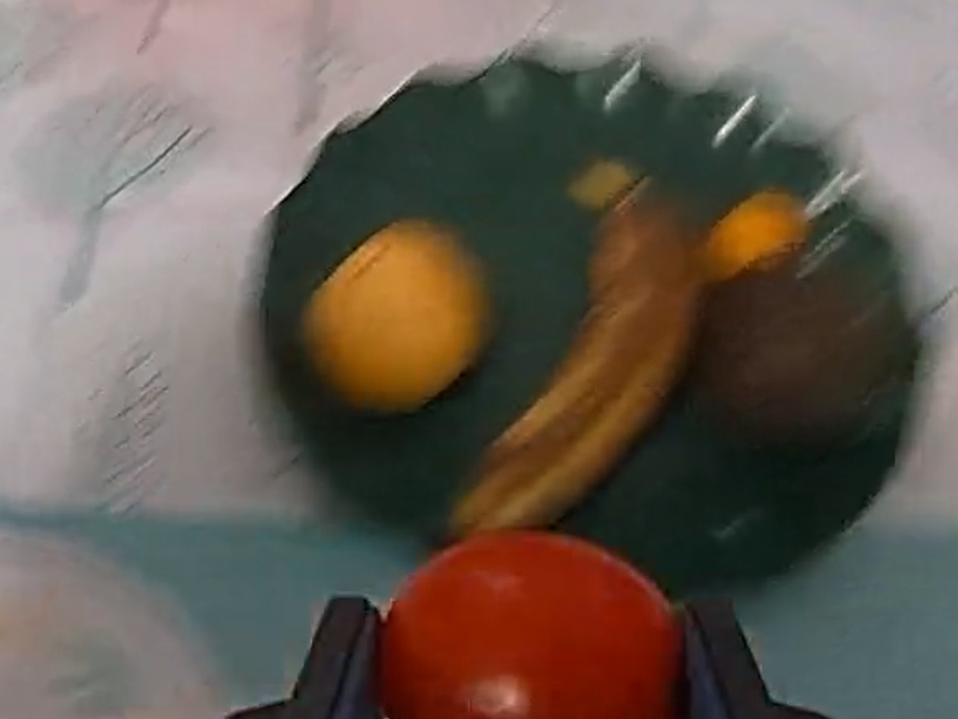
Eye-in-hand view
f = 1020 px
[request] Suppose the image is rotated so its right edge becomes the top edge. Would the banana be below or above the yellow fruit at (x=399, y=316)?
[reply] above
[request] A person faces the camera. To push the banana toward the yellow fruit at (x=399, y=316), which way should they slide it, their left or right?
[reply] right
